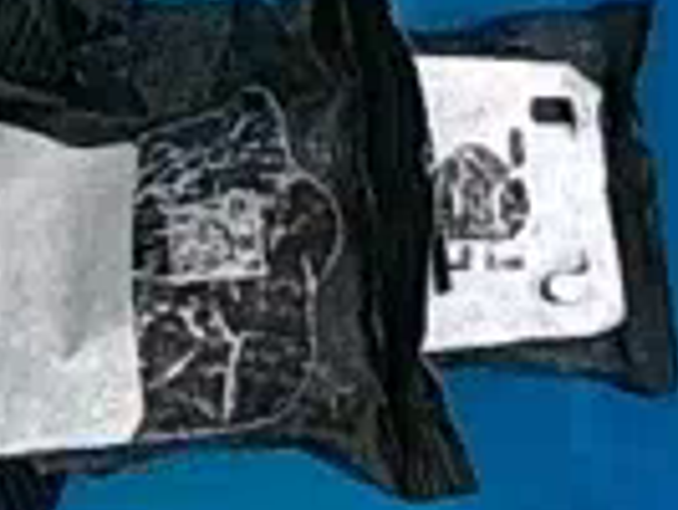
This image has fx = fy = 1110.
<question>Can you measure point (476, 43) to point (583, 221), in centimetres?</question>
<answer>4.4 centimetres.</answer>
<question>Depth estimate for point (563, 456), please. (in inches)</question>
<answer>10.4 inches.</answer>
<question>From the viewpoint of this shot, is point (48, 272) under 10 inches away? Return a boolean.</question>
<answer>True</answer>
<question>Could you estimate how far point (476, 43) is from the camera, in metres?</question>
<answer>0.232 metres.</answer>
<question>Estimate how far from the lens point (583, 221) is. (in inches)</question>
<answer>9.2 inches.</answer>
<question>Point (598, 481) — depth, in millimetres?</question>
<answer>261 millimetres.</answer>
